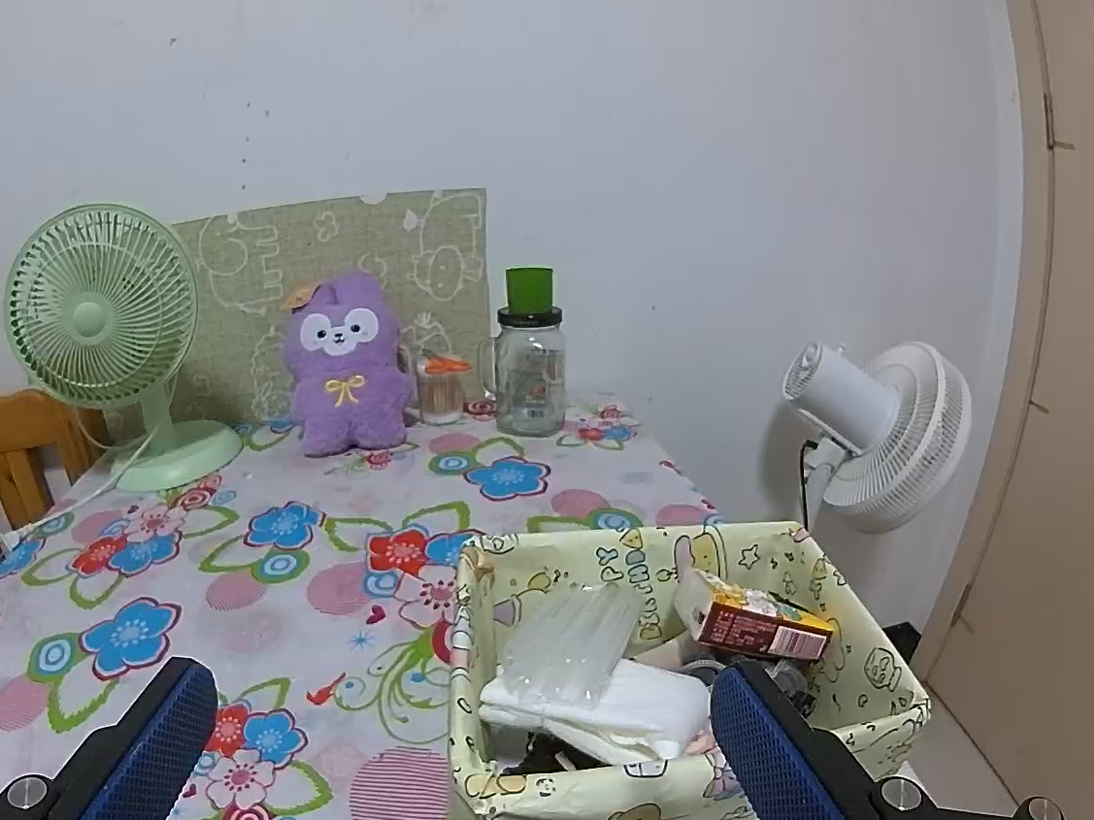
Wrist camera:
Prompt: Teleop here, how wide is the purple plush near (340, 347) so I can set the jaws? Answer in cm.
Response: Just about 12.6 cm.

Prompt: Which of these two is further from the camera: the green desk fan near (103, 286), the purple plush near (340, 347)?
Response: The purple plush is further.

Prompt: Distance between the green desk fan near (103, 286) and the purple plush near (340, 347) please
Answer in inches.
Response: Approximately 10.8 in.

